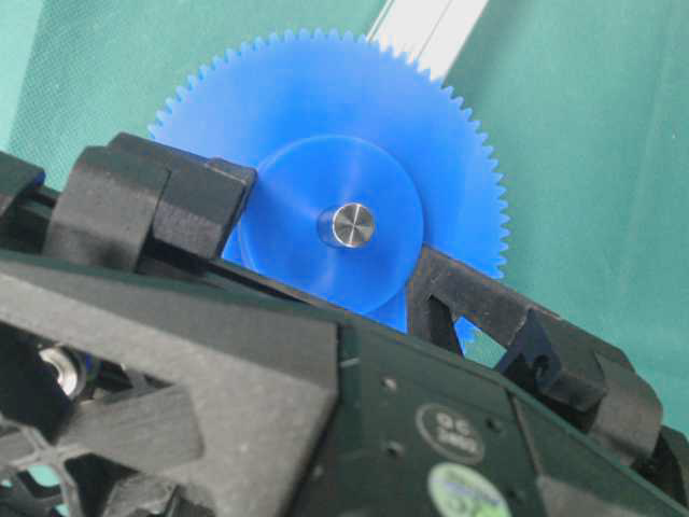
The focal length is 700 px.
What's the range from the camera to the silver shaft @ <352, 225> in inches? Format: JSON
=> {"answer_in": 6.8}
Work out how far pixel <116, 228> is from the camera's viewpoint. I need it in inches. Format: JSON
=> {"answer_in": 4.6}
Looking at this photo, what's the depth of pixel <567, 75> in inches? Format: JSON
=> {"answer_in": 10.9}
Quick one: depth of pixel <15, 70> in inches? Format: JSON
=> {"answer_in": 9.4}
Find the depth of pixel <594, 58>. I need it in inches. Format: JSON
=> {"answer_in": 10.9}
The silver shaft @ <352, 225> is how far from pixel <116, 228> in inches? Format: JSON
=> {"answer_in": 2.7}
